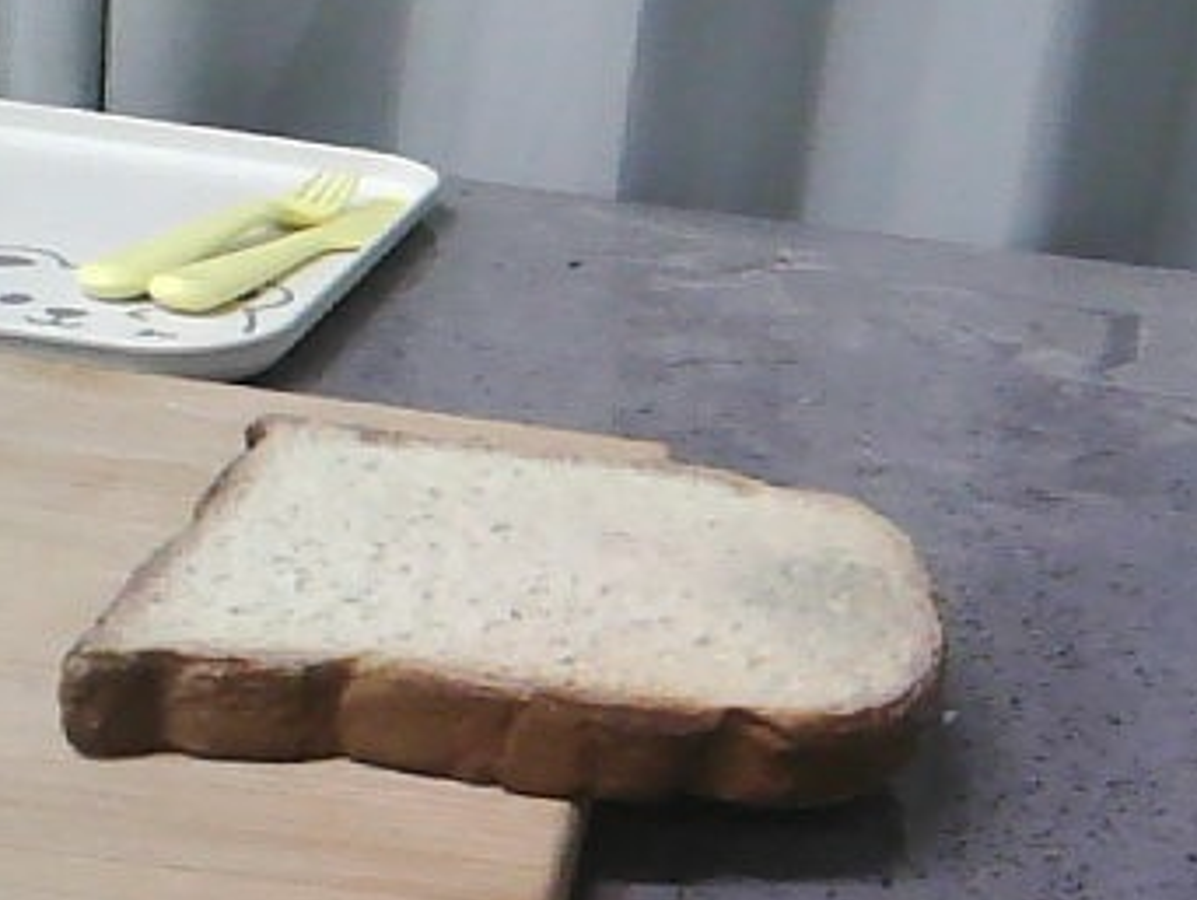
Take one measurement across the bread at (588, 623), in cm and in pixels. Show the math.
True size ≈ 13.6 cm
Edge pixels: (130, 581), (942, 657)
Size in pixels = sqrt((942 - 130)^2 + (657 - 581)^2) = 816 px
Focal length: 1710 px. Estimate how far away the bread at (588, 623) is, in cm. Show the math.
Depth = focal length * true size / size in pixels = 1710 * 13.6 / 816 = 28.5 cm
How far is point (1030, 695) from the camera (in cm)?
36.1
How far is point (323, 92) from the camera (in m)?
0.779
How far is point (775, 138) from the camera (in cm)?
76.5
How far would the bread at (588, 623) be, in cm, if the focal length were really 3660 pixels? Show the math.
Depth = focal length * true size / size in pixels = 3660 * 13.6 / 816 = 61.0 cm
